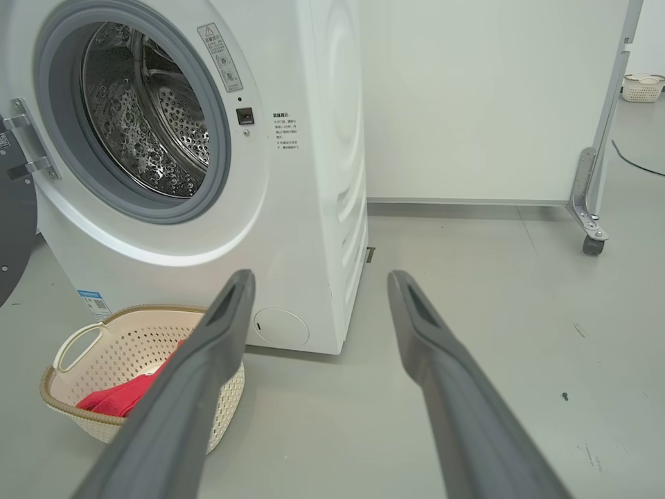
Work out how far the spot at pixel (x=658, y=324) is from the camera's viewpoint. Answer in centimetres.
Answer:
71.7
Distance of the spot at pixel (x=546, y=432) from the lens? Answer in centimetres.
Answer:
53.6
How far from the cream basket at (x=128, y=339) is the white washing machine at (x=308, y=208)? Answer in centimetres.
Answer:
47.7
How much extra depth does the cream basket at (x=128, y=339) have over the red clothes at (x=121, y=400)? Answer in centimetres.
Answer:
15.9
I want to know how far the white washing machine at (x=308, y=208) is from the camera. Answer in centimetres.
Answer:
50.2
the spot at pixel (x=379, y=199) vs the spot at pixel (x=19, y=262), which is further away
Answer:
spot at pixel (x=379, y=199)
